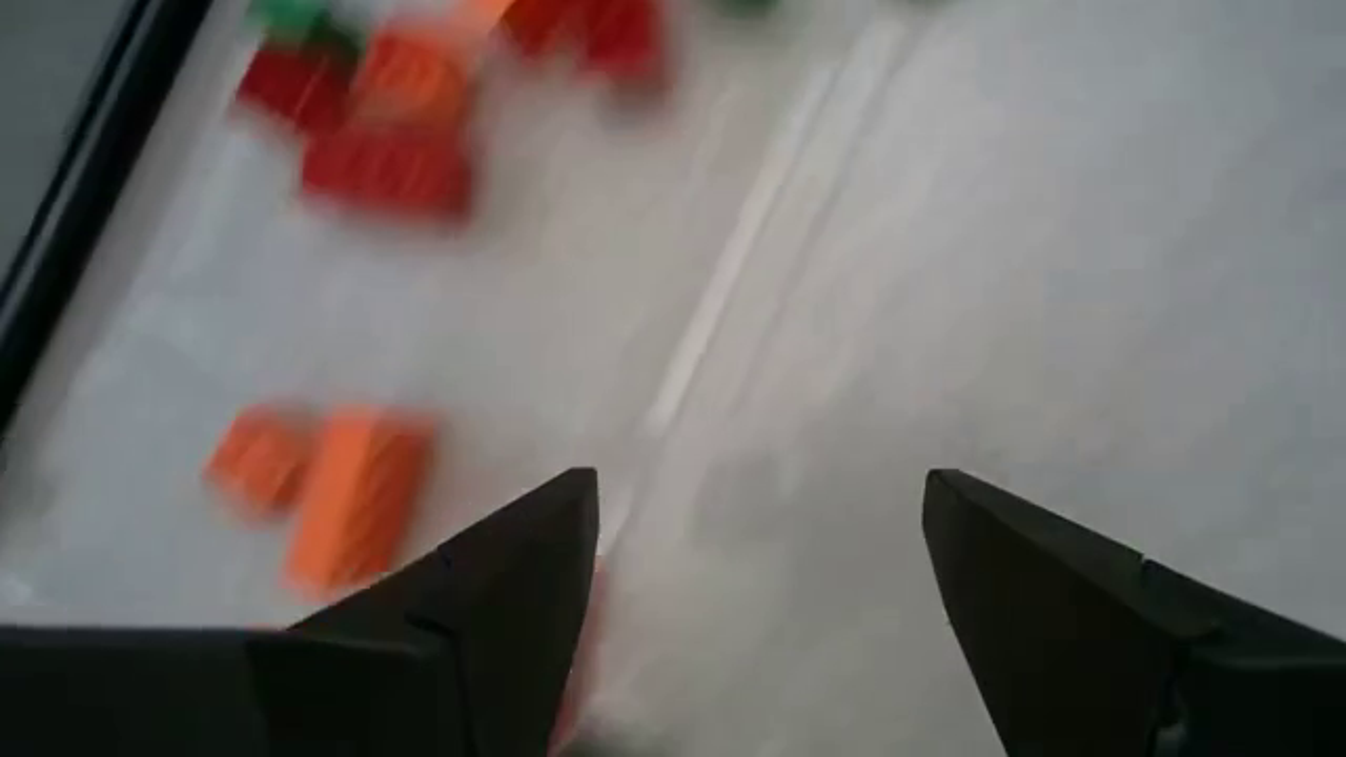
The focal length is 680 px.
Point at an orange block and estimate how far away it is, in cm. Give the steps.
Position in the image: (375, 442)
Endpoints: (333, 587), (386, 410)
Size in pixels = √((386 - 333)² + (587 - 410)²) = 185 px
Physical size ≈ 6.3 cm
Distance from the camera = focal length × physical size / size in pixels = 680 × 6.3 / 185 = 23.2 cm
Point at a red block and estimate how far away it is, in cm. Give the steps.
Position in the image: (291, 87)
Endpoints: (282, 120), (315, 56)
Size in pixels = √((315 - 282)² + (120 - 56)²) = 72 px
Physical size ≈ 2.7 cm
Distance from the camera = focal length × physical size / size in pixels = 680 × 2.7 / 72 = 25.5 cm
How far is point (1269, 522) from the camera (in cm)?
19.8
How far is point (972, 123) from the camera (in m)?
0.22
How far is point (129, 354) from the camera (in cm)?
29.5
